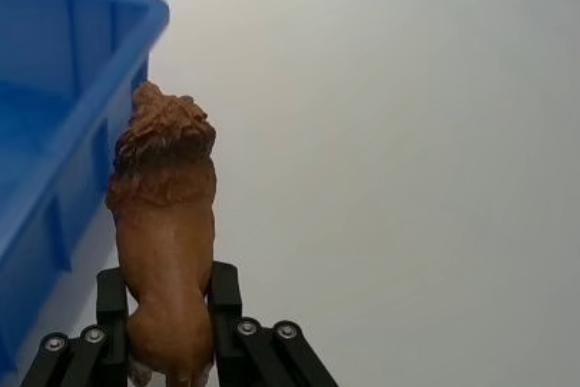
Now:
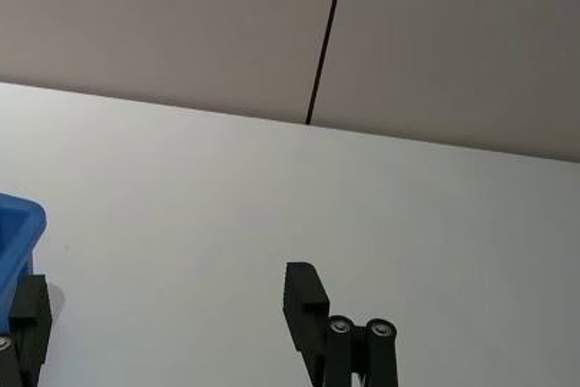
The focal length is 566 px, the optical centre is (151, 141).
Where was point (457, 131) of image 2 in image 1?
out of view
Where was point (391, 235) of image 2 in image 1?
[554, 87]
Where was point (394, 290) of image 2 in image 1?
[560, 141]
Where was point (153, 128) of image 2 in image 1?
out of view
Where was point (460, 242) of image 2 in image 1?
out of view
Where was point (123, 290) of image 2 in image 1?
[242, 118]
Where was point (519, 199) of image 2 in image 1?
out of view
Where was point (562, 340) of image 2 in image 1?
out of view
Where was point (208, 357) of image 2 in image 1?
[341, 189]
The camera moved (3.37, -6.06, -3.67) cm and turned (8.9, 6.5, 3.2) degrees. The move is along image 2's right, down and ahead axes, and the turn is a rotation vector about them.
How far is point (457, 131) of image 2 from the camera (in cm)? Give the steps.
In image 1: out of view, so can't triangulate
Depth ≈ 52.3 cm
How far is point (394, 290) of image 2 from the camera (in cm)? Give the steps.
In image 1: (560, 141)
Lens distortion: too large to triangulate
Depth ≈ 37.5 cm
